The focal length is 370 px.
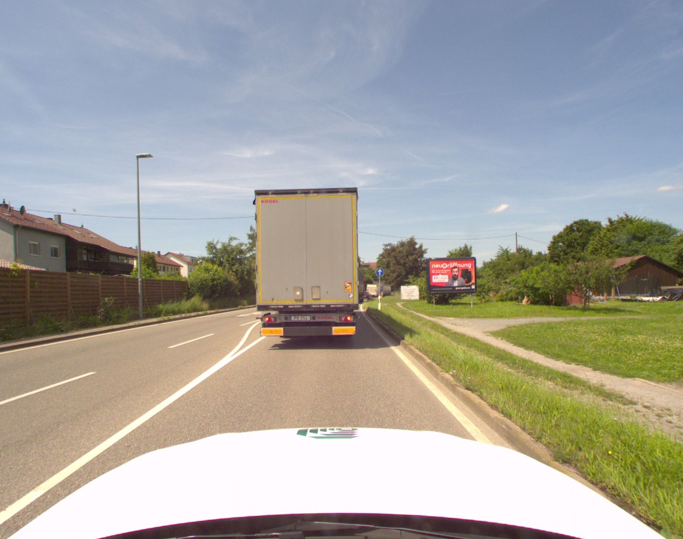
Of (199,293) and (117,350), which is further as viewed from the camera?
(199,293)

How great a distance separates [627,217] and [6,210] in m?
76.1

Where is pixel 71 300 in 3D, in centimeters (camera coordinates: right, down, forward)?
(-1026, 116, 1357)

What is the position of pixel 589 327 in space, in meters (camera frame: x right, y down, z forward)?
(9.67, 2.28, 15.14)

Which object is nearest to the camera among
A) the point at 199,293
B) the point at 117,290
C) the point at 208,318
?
the point at 117,290

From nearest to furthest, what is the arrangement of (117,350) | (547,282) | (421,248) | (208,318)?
(117,350) → (208,318) → (547,282) → (421,248)

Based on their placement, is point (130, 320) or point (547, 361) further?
point (130, 320)

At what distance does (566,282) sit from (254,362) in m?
25.4

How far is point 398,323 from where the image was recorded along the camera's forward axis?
44.6 ft

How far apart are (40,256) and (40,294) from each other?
29.7 metres

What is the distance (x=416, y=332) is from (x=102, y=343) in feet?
29.7

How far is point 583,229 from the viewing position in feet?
220

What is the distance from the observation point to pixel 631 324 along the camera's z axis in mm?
15981

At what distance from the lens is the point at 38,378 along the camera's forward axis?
6371mm

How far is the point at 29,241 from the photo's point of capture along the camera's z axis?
110 ft

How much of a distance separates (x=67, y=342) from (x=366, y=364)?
29.8ft

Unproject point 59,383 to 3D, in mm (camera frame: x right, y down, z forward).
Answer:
(-4698, 1867, 5879)

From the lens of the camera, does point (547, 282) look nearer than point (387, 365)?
No

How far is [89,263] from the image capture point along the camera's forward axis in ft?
134

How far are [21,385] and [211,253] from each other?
28686 mm

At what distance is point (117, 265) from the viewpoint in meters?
44.1

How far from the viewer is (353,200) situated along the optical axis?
9369 mm

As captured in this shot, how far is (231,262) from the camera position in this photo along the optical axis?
3332cm
